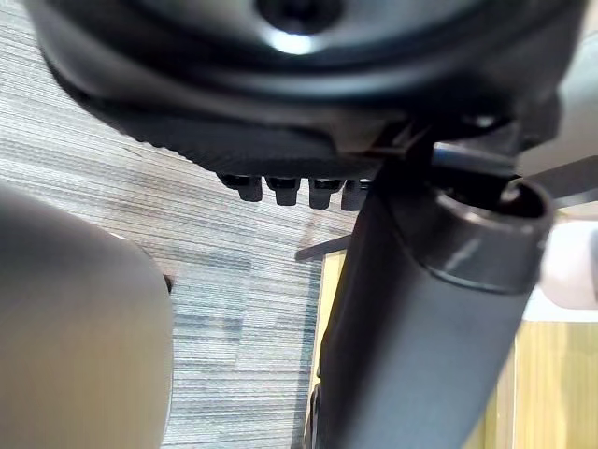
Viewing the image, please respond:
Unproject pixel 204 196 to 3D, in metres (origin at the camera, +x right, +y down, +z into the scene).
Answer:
(-0.212, -0.083, 0.549)

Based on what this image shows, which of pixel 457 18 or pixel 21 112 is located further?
pixel 21 112

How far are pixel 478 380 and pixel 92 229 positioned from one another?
0.144m

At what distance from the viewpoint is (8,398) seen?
0.086 m

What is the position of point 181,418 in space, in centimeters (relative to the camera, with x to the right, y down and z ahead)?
(-23.4, 32.4, 50.2)

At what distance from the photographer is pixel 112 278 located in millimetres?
114

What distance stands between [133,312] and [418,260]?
0.125 m

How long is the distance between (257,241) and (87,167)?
0.318 meters

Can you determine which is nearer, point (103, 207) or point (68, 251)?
point (68, 251)

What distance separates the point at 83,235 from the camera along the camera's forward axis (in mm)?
112

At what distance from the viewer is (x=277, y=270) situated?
1.959ft

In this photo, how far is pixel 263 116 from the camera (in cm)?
4.6

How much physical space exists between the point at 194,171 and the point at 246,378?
1.380 ft

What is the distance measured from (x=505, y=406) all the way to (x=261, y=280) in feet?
1.486

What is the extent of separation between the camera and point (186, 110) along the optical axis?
0.154ft

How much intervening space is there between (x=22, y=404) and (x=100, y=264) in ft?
0.170

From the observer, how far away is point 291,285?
0.608 metres

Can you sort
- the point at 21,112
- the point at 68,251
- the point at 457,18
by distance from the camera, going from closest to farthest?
the point at 457,18 → the point at 68,251 → the point at 21,112

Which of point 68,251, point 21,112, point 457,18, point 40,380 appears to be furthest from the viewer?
point 21,112

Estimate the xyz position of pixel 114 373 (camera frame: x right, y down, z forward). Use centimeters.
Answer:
(-9.9, 6.8, 14.0)

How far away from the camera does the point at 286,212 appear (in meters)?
0.616

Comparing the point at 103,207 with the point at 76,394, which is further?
the point at 103,207

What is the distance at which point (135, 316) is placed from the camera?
122mm
